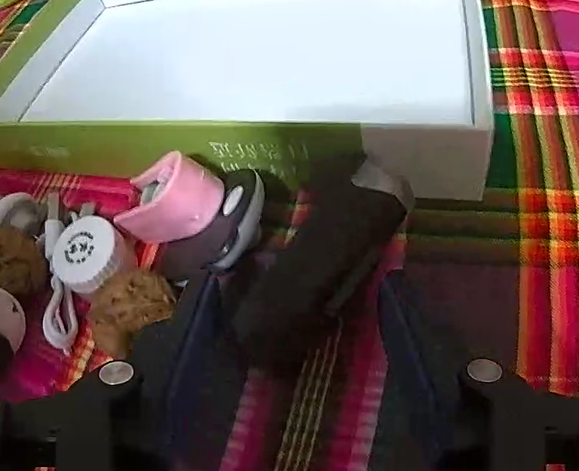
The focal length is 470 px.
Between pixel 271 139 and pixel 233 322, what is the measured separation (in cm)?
6.0

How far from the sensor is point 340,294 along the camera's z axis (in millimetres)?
122

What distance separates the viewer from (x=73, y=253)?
0.151 m

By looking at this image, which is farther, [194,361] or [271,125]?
[271,125]

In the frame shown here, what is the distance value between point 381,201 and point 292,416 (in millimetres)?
67

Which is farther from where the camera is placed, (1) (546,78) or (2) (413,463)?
(1) (546,78)

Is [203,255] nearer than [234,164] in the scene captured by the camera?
Yes

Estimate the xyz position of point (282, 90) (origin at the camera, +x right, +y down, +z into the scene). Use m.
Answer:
(-0.003, -0.063, 0.196)

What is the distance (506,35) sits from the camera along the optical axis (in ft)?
0.605

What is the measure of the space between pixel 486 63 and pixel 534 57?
0.064 m

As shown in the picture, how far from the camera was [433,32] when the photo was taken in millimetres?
193

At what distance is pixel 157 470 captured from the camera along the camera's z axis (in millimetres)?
71

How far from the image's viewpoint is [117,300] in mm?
132

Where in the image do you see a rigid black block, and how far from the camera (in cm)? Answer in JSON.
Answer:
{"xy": [320, 265], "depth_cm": 12.0}

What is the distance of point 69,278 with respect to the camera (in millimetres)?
146

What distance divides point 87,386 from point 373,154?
0.104 m

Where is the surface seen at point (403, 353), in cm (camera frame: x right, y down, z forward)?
(2.4, 2.6, 9.7)

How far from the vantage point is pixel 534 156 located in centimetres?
14.9
